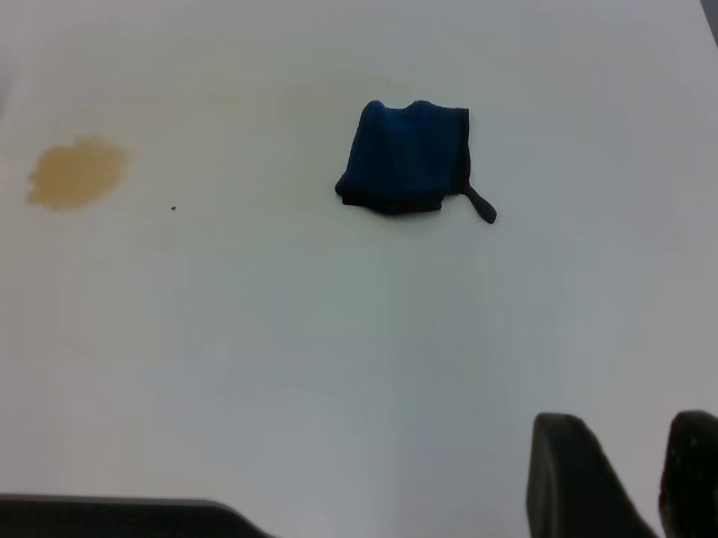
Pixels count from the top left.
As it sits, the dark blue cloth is 19 millimetres tall.
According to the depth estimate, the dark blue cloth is 596 millimetres from the camera.
